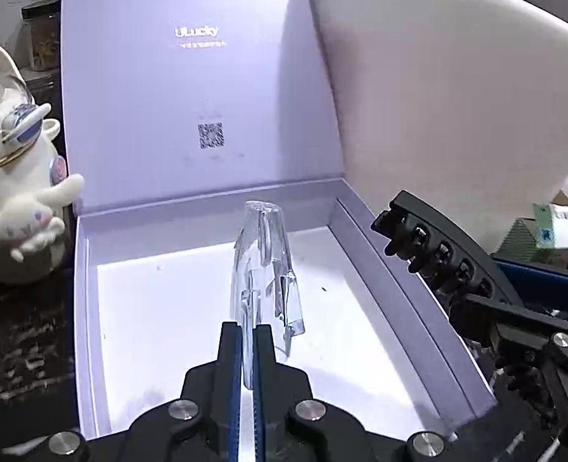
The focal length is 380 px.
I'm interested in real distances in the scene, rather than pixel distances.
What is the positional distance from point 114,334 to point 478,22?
13.26 inches

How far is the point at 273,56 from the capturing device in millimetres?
298

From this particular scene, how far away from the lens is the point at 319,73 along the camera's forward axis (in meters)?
0.31

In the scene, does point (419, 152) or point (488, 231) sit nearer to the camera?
point (419, 152)

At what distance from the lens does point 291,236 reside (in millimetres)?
345

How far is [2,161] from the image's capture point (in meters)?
0.20

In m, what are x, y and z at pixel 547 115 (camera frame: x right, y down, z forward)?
(0.207, -0.088, 0.234)

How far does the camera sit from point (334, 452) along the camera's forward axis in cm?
6.6

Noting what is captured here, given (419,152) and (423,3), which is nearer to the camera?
(423,3)

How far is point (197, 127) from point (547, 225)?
1.015 feet

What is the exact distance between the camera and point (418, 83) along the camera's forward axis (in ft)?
0.86

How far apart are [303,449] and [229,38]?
0.982 feet

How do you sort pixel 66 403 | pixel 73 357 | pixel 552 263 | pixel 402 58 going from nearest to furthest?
pixel 66 403, pixel 73 357, pixel 402 58, pixel 552 263

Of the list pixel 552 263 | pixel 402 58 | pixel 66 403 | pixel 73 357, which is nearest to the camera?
pixel 66 403

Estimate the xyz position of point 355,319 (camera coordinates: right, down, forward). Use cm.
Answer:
(5.6, 6.8, 28.7)

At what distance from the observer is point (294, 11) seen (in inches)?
11.92

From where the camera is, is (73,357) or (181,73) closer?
(73,357)

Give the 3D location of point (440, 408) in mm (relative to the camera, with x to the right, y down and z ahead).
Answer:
(113, 122, 231)

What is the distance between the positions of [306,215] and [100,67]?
215 mm

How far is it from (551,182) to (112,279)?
386 mm

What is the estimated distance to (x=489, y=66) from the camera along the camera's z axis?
8.88 inches

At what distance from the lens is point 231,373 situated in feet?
0.30

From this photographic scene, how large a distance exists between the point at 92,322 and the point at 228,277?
0.370ft
